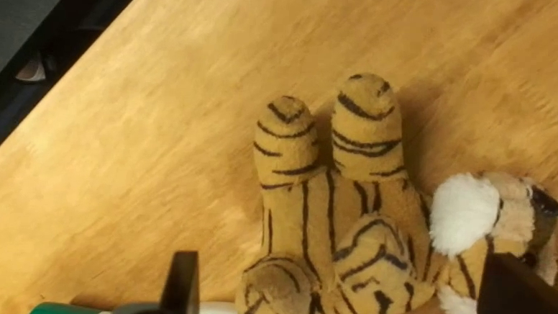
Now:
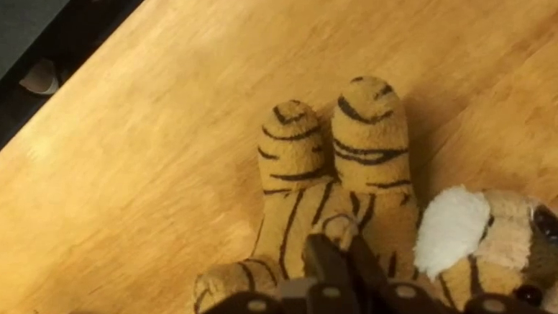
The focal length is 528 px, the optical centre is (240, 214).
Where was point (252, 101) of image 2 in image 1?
[240, 93]
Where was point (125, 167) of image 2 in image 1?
[122, 158]
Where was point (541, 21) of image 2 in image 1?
[508, 14]
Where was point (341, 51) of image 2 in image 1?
[324, 44]
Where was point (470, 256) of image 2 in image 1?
moved
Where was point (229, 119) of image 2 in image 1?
[219, 111]
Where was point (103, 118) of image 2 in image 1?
[100, 112]
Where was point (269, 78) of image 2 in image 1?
[256, 71]
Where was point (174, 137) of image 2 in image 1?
[168, 129]
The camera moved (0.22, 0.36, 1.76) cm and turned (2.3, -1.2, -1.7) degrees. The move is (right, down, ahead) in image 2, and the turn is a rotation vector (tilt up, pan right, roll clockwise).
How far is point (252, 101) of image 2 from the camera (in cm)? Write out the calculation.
Match in image 1: (240, 93)
Lens distortion: small
With the camera's turn undone = (240, 93) rotated by (-2.3, 1.2, 1.7) degrees = (254, 115)
Shift in y = 115 − 101 = 14 px
Pixels from centre = 115 − 214 = -99 px
Depth = (focal length × move down − pixels from centre × move ahead) ÷ shift = (528 × 0.36 − (-99) × 1.76) ÷ 14 = (190.08 − (-174.24)) ÷ 14 = 364.32 ÷ 14 = 26.0 cm
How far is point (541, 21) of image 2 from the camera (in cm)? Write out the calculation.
Match in image 1: (508, 14)
Lens distortion: small
With the camera's turn undone = (508, 14) rotated by (-2.3, 1.2, 1.7) degrees = (524, 44)
Shift in y = 44 − 21 = 23 px
Pixels from centre = 44 − 214 = -170 px
Depth = (focal length × move down − pixels from centre × move ahead) ÷ shift = (528 × 0.36 − (-170) × 1.76) ÷ 23 = (190.08 − (-299.2)) ÷ 23 = 489.28 ÷ 23 = 21.3 cm
